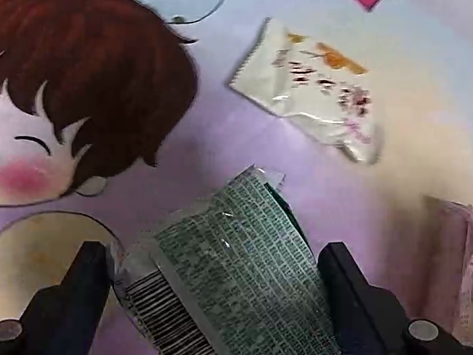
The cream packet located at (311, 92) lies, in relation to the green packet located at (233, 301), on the right side of it in the image.
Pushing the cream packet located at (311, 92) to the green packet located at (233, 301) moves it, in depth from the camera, closer
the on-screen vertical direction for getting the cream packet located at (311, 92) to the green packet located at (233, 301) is down
